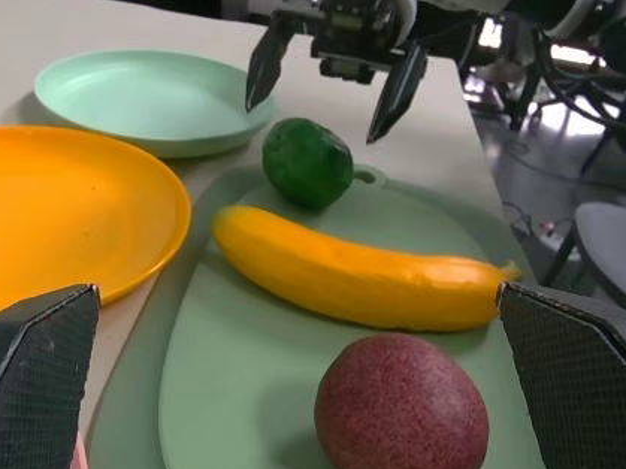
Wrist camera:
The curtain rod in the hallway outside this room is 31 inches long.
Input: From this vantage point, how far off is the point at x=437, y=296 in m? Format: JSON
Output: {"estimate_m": 0.296}
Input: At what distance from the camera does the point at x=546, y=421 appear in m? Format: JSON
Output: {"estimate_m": 0.089}
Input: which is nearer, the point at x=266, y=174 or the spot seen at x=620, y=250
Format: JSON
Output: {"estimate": "point at x=266, y=174"}
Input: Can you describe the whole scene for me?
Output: A pale table holds a green board with a long yellow banana-like item, a round dark red item and a shiny green one, with two round plates to the left. Dark gripper fingers show at both lower sides, and another robot gripper hangs over the table at the top. Behind the table there is a dim floor with cables and some furniture or equipment.
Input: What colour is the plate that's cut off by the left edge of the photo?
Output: Orange
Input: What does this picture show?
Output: A gripper's view of a table with a few pieces of what look like toy fruit or vegetables on a green board, next to two plates.
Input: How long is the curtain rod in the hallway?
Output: 31 inches
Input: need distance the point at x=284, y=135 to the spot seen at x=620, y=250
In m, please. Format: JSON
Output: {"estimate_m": 0.903}
